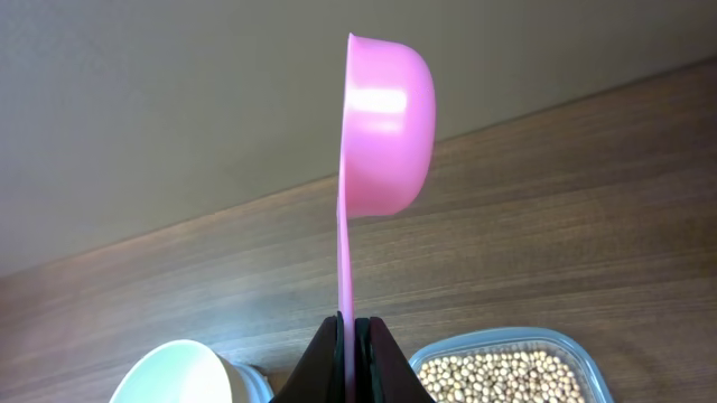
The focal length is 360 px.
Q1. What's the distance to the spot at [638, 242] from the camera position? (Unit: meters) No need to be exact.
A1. 0.37 m

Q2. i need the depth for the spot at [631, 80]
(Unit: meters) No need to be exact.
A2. 0.47 m

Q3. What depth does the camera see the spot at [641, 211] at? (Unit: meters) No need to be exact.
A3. 0.39 m

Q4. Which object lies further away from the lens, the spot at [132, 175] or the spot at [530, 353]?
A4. the spot at [132, 175]

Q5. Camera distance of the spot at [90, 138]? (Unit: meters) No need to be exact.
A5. 0.48 m

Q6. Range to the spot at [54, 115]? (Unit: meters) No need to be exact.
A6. 0.44 m

